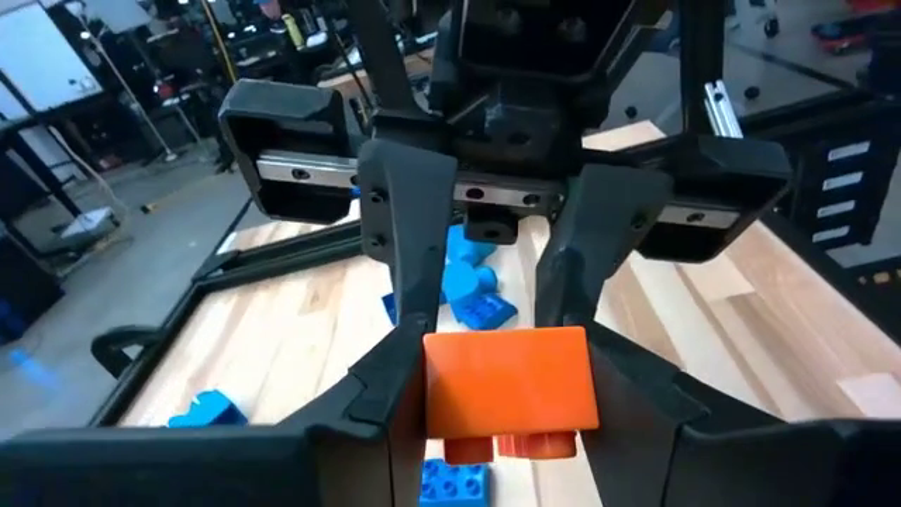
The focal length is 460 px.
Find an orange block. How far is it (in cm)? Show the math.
Position in the image: (508, 378)
Edge pixels: (508, 330), (513, 434)
Apparent size = √((513 - 508)² + (434 - 330)²) = 104 px
Real size ≈ 1.9 cm
Distance from the camera = focal length · real size / apparent size = 460 · 1.9 / 104 = 8.4 cm
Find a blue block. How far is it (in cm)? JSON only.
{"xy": [455, 485], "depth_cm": 31.6}
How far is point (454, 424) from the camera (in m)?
0.08
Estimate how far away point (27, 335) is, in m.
2.63
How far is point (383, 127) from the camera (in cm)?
14.4
